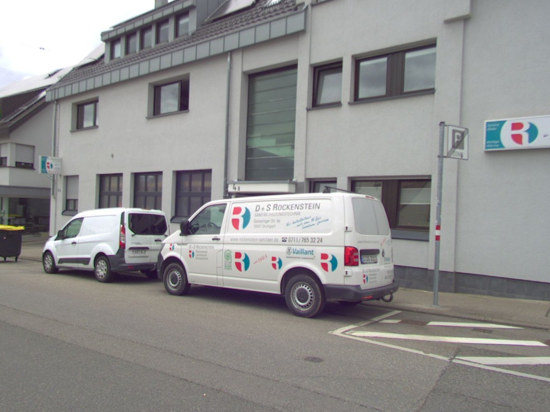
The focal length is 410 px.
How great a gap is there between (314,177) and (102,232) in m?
5.63

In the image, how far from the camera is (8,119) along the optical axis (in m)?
23.9

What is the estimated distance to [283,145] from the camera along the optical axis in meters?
12.2

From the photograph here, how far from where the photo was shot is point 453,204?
9272mm

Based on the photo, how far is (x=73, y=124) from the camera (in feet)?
59.6

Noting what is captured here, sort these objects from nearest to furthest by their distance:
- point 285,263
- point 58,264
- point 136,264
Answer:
point 285,263, point 136,264, point 58,264

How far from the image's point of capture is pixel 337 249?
6.25 meters

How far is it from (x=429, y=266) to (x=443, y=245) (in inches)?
22.0

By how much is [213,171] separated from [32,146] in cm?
1687

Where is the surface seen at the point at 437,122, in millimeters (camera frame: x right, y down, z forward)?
(3511, -1766, 9509)

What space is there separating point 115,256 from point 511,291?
27.8 feet

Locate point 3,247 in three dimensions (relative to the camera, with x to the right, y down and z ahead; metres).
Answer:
(-9.77, 1.47, 13.83)

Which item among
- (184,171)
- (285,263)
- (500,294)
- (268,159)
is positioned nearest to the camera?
(285,263)

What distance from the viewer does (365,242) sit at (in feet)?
20.8

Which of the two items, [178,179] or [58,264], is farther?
[178,179]

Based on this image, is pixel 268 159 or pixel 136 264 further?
pixel 268 159

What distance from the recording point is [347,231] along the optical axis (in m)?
6.15

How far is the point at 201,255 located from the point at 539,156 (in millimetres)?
6725

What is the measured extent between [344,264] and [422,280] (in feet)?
13.8

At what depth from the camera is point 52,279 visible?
33.9 feet

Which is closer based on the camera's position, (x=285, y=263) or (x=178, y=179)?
(x=285, y=263)

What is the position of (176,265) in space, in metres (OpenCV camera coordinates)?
(-2.09, 1.23, 8.58)

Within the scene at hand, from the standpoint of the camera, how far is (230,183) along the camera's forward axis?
40.6 feet
